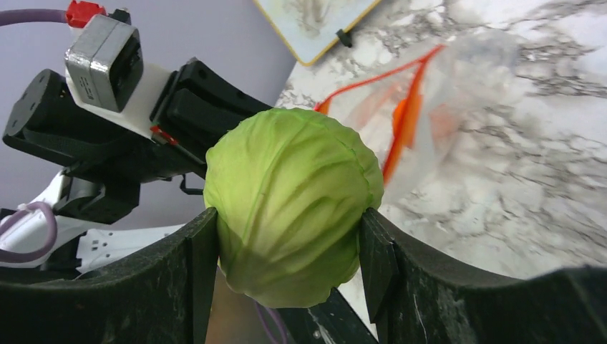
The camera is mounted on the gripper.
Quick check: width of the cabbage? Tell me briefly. It measures about 0.070 meters.
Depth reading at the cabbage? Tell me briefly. That's 0.121 meters.
